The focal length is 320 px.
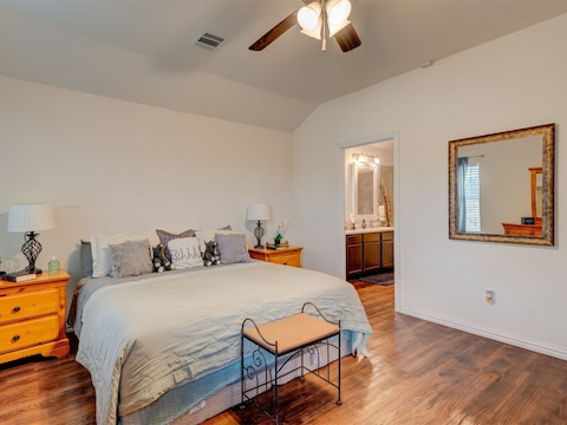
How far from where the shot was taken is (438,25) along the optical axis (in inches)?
114

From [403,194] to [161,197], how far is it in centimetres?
287

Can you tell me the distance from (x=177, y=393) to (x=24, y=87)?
310 cm

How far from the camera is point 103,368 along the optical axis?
1.69 metres

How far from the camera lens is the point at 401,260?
393 cm

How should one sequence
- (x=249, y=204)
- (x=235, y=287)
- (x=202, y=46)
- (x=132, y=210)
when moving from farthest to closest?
(x=249, y=204) → (x=132, y=210) → (x=202, y=46) → (x=235, y=287)

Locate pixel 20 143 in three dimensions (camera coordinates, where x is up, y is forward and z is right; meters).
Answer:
(0.66, 2.77, -2.51)

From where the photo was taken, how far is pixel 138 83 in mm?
3272

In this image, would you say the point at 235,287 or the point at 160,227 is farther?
the point at 160,227

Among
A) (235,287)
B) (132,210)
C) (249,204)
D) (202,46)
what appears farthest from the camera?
(249,204)

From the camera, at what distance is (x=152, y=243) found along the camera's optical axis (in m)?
3.27

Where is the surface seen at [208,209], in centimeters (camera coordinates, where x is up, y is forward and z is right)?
(4, 418, -102)

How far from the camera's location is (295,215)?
518cm

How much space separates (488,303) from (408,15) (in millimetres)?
2724

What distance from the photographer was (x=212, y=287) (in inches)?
95.0

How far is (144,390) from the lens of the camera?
5.11ft

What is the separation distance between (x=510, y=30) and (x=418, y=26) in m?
0.85

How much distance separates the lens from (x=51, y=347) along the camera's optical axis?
8.09 ft

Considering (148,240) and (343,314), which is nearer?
(343,314)

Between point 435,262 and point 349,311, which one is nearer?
point 349,311

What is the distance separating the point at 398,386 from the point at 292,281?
103 cm

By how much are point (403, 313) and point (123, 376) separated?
324cm

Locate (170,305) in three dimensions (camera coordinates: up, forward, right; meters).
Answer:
(-0.59, 1.96, -0.73)
